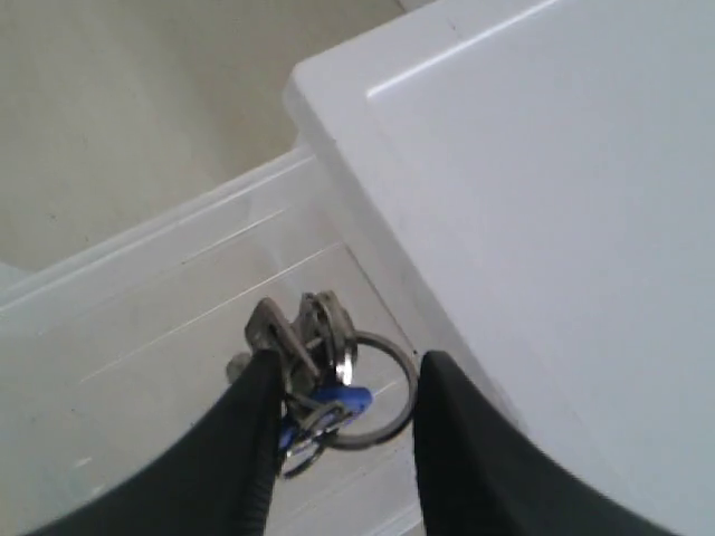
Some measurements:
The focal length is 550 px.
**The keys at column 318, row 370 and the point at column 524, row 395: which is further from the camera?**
the point at column 524, row 395

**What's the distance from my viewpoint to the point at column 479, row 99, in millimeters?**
approx. 201 mm

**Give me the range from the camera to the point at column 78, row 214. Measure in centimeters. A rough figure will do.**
approx. 37 cm

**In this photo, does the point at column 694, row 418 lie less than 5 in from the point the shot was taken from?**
no

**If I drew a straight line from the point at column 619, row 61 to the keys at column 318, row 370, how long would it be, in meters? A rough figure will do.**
approx. 0.19 m

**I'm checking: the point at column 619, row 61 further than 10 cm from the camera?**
yes

